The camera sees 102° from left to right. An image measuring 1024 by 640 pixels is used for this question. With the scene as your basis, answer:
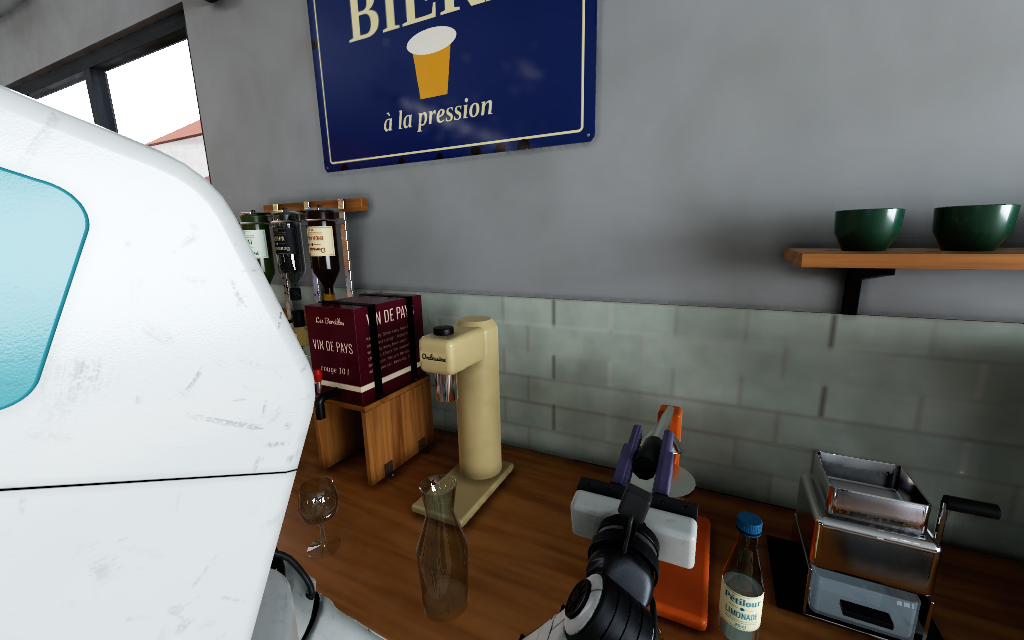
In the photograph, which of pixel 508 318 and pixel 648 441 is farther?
pixel 508 318

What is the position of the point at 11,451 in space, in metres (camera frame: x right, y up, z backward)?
(-0.154, -0.040, -0.128)

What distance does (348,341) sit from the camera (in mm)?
997

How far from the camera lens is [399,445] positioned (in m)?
1.14

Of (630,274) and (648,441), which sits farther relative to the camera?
(630,274)

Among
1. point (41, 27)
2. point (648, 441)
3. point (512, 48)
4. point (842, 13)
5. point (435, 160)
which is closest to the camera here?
point (648, 441)

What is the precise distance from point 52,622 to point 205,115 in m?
1.98

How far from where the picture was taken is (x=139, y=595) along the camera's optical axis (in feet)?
0.51

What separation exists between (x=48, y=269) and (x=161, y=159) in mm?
49

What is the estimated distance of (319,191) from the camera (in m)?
1.40

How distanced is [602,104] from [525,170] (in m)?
0.23

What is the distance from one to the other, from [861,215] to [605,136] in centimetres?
52.4

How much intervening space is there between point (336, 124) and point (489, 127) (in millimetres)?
554

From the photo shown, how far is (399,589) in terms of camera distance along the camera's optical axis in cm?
74.4

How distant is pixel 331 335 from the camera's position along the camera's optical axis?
1020 millimetres

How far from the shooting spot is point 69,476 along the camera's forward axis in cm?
13.8

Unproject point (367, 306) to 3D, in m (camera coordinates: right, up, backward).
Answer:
(-0.350, 0.033, -1.006)

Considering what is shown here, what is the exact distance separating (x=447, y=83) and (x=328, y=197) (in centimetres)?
56.6

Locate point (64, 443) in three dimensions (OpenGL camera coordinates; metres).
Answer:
(-0.147, -0.040, -0.136)

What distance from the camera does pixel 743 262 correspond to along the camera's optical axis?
35.07 inches

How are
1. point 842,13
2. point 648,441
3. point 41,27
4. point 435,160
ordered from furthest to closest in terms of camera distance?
point 41,27, point 435,160, point 842,13, point 648,441

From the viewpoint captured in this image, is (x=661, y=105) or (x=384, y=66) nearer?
(x=661, y=105)

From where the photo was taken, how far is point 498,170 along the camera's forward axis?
3.607 ft
